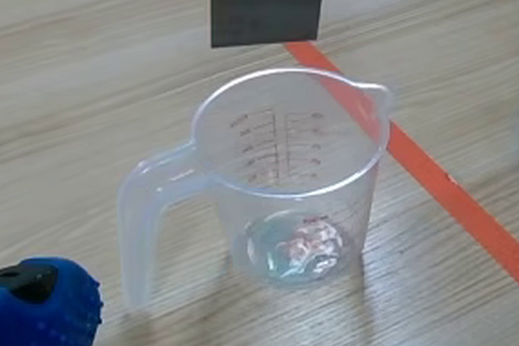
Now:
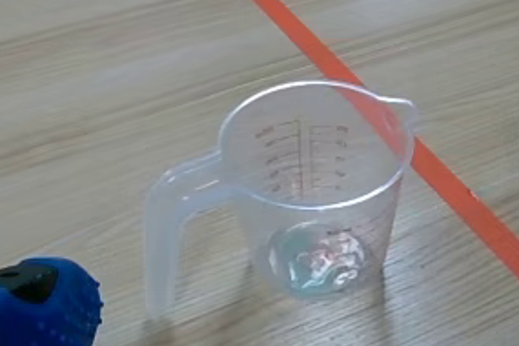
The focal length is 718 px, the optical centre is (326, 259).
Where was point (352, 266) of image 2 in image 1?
[331, 254]
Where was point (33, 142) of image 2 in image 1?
[6, 138]
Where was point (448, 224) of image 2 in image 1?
[427, 209]
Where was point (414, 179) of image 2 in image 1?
[391, 164]
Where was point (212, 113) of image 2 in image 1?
[187, 104]
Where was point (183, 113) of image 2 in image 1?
[157, 104]
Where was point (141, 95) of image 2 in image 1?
[114, 87]
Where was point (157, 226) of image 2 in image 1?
[132, 219]
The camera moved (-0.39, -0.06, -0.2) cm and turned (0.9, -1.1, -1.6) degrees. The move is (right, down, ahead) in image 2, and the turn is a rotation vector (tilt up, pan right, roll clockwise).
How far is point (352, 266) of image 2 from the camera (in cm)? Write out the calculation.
Same point in image 1: (331, 254)
Lens distortion: small
Corrected for the turn = (331, 254) rotated by (-0.9, 1.1, 1.6) degrees = (345, 266)
Disparity in x = 345 - 352 = -7 px, too small to triangulate
Estimated depth ≈ 37.7 cm
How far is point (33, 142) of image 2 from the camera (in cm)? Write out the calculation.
Same point in image 1: (6, 138)
Lens distortion: small
Corrected for the turn = (6, 138) rotated by (-0.9, 1.1, 1.6) degrees = (26, 142)
Disparity in x = 26 - 33 = -7 px, too small to triangulate
Estimated depth ≈ 48.2 cm
